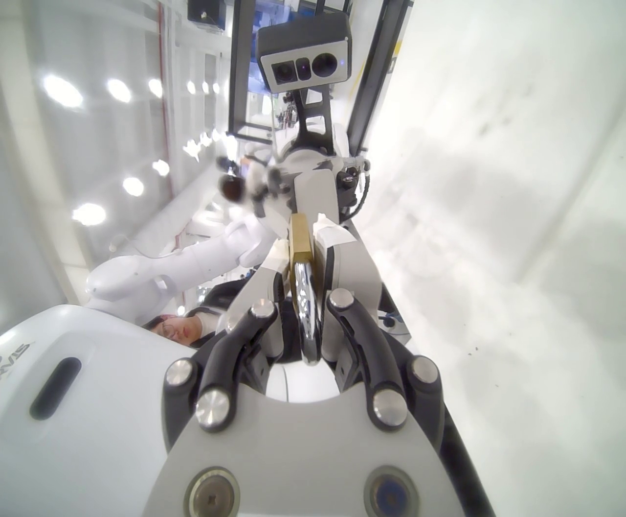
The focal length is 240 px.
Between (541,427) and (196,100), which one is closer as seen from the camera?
(541,427)

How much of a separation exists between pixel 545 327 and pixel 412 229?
0.197 meters

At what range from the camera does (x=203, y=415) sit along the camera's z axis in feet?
0.183

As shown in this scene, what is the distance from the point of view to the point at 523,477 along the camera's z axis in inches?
5.58

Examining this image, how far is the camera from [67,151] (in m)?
3.097

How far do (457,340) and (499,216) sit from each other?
0.124 metres

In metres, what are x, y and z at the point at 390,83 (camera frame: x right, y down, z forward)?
(0.166, -0.336, 0.463)

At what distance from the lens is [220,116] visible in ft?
18.086

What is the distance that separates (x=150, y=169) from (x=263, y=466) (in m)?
5.625

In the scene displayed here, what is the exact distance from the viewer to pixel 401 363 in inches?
2.90

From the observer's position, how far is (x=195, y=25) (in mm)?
3832

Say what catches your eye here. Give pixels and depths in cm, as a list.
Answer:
- silver shackle [307,306]: 10.5 cm

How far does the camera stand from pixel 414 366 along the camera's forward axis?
7.1cm

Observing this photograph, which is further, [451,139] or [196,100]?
[196,100]

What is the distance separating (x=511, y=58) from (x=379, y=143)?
0.297 metres

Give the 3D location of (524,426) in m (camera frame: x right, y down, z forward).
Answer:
(0.154, 0.126, 0.151)

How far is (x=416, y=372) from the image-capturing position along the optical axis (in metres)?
0.070

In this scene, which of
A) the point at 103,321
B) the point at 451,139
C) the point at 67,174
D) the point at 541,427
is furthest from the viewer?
the point at 67,174
